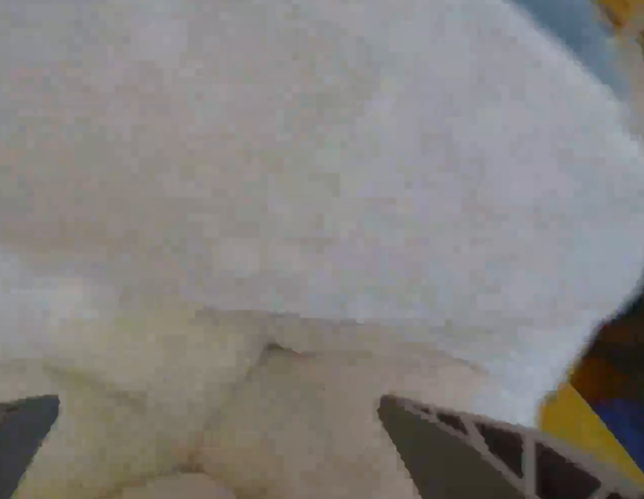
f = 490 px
**What depth would a depth sensor at the camera report for the surface at 455,214? Round it.**
Relative to the camera, the surface at 455,214 sits at a depth of 13 cm.

**So how far away from us is the surface at 559,67 in this picture? Round it.**
The surface at 559,67 is at a depth of 12 cm.

**Judge whether the surface at 131,28 lies more than 4 cm away from the camera. Answer yes or no.**
Yes.

**From where the camera stands, is the surface at 80,184 or the surface at 435,359 closer?**
When the surface at 80,184 and the surface at 435,359 are compared by distance to the camera, the closer is the surface at 80,184.

**Quick one: depth of the surface at 210,295? Round it.**
The surface at 210,295 is at a depth of 16 cm.

**camera to the surface at 15,61 distance pls
Round it.**
Seen from the camera, the surface at 15,61 lies at a depth of 7 cm.

**Could you work out the distance between the surface at 435,359 and the surface at 455,214? Round it.**
The actual distance between the surface at 435,359 and the surface at 455,214 is close to 14 cm.

**Any idea how far the surface at 210,295 is from the surface at 80,184? Round it.**
As the crow flies, the surface at 210,295 to the surface at 80,184 is 7 cm.

